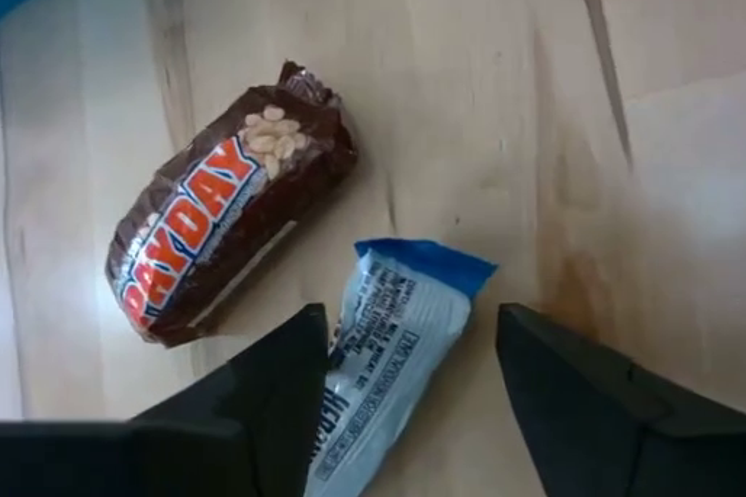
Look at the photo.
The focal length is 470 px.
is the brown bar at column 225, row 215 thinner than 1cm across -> no
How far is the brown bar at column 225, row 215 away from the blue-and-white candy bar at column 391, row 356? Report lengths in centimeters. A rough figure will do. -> approx. 5cm
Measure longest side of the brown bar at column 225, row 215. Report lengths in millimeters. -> approx. 80mm
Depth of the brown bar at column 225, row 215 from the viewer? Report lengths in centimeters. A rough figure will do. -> approx. 11cm
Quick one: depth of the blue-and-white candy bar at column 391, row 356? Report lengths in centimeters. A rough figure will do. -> approx. 10cm
